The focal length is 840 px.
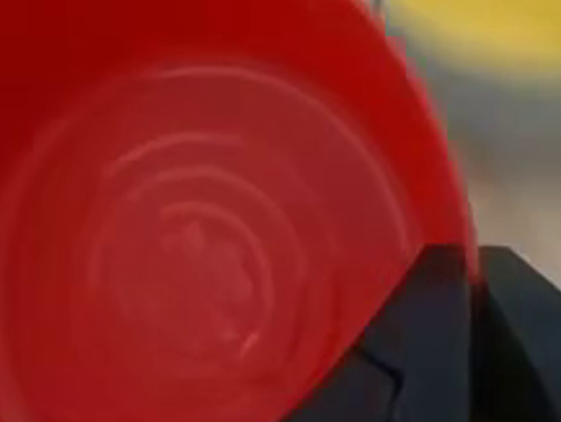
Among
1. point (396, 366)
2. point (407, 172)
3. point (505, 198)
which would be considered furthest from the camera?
point (505, 198)

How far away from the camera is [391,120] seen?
0.12 m

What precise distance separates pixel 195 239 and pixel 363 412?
87 millimetres

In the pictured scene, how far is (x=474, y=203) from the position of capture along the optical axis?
346 millimetres

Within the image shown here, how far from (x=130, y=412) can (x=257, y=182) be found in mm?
45

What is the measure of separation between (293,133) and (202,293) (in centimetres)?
3.2

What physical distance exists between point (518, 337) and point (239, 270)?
7.5cm

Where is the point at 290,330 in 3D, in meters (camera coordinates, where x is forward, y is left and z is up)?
(0.144, -0.002, -0.020)

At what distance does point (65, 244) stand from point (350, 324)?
5.3 cm

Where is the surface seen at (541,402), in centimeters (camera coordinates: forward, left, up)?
(6.8, -2.2, -1.6)

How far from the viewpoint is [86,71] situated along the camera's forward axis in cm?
15.0

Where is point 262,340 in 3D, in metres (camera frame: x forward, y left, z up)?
(0.145, 0.002, -0.021)

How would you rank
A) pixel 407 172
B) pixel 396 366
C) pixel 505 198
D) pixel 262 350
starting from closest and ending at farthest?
pixel 396 366, pixel 407 172, pixel 262 350, pixel 505 198

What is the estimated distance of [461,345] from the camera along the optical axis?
0.08 m

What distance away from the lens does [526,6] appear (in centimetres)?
36.8

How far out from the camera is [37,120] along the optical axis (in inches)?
6.06

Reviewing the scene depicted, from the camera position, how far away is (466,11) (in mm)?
359

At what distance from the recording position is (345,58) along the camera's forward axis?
125mm

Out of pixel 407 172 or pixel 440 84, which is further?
pixel 440 84

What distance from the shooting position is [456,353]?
2.93 inches

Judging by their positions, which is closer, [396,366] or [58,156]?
[396,366]

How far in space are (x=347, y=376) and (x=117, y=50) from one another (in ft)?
0.31

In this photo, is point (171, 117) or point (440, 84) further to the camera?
point (440, 84)
